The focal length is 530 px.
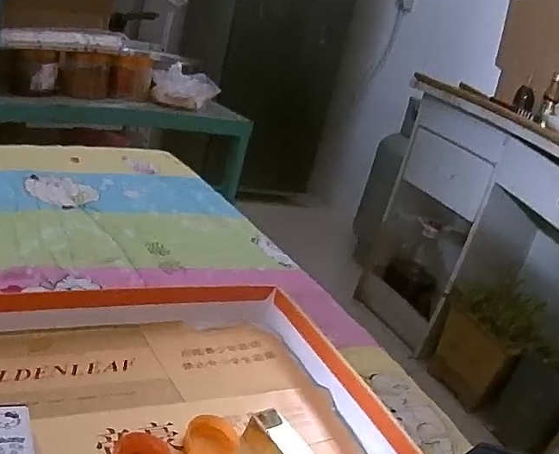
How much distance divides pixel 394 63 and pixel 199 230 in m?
1.98

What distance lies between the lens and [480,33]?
1934mm

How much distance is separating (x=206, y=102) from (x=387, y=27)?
4.808 ft

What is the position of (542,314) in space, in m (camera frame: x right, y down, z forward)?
(0.789, 0.204, 1.416)

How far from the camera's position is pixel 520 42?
1.75 meters

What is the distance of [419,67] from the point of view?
7.192 feet

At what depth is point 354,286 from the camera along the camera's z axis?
6.134 feet

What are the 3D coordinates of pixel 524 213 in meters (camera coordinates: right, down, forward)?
(0.738, -0.075, 1.466)

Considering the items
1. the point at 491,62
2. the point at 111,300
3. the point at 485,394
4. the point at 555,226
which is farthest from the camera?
the point at 491,62

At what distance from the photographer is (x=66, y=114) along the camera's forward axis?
0.95 metres

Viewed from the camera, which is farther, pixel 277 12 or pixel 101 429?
pixel 277 12

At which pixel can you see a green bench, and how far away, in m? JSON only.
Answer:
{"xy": [52, 114], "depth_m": 0.937}

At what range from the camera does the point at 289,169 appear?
246.4 cm

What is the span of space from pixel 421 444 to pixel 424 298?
1313 millimetres

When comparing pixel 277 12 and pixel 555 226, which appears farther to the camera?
pixel 277 12

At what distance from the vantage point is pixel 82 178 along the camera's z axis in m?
0.62

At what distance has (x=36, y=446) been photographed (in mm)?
234

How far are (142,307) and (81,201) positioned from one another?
245mm

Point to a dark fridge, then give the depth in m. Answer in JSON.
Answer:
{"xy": [282, 32], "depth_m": 2.116}
